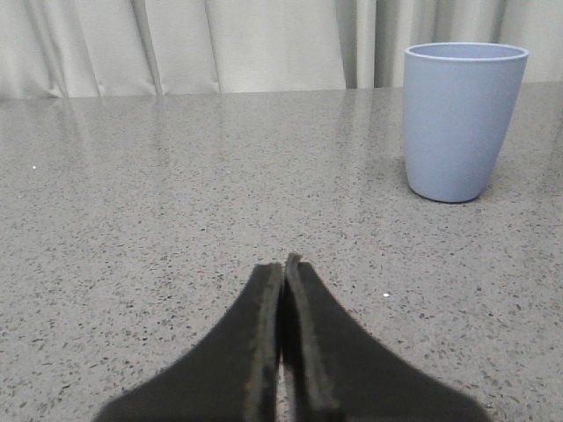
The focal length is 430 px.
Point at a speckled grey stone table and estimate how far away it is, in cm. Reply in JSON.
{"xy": [176, 202], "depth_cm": 33.4}
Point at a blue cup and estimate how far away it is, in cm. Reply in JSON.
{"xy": [462, 121], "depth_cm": 28.2}
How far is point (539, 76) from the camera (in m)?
0.68
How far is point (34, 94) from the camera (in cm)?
65.9
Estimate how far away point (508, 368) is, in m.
0.18
